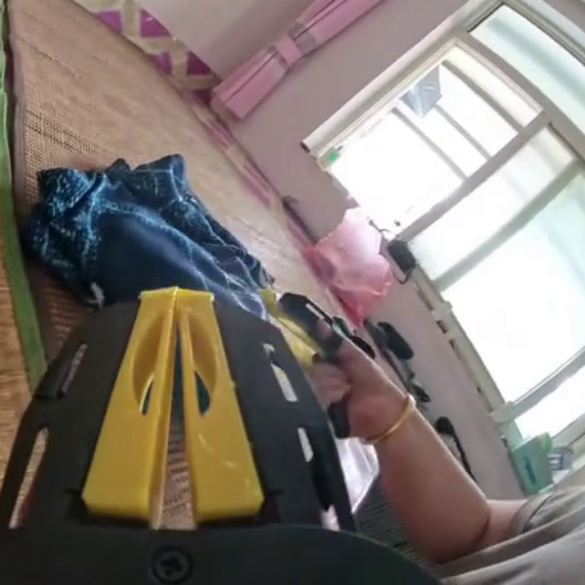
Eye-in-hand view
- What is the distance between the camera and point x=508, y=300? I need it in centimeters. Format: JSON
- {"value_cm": 202.0}
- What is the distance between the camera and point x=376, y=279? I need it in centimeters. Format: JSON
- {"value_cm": 171.2}
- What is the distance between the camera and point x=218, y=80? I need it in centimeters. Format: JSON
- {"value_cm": 258.1}
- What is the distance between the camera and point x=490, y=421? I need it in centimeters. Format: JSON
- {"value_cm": 179.5}
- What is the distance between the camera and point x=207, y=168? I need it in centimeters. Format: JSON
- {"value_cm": 109.4}
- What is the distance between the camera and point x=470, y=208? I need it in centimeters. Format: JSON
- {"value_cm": 211.6}
